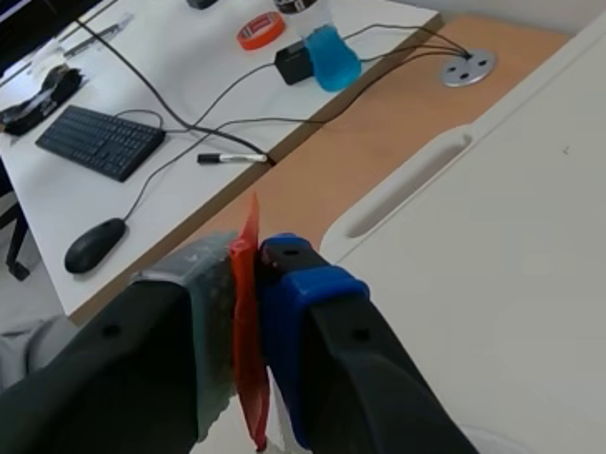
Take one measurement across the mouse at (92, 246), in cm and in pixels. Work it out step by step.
Actual span ≈ 10.2 cm
Edges: (68, 271), (118, 220)
Span in pixels = sqrt((118 - 68)^2 + (271 - 220)^2) = 71 px
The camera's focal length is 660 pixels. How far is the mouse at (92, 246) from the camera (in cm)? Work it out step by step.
Distance from the camera = focal length * actual span / span in pixels = 660 * 10.2 / 71 = 94.8 cm
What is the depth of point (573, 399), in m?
0.28
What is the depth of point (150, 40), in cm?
148.5
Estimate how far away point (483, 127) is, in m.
0.42
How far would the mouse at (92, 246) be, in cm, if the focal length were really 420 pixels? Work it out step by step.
Distance from the camera = focal length * actual span / span in pixels = 420 * 10.2 / 71 = 60.3 cm
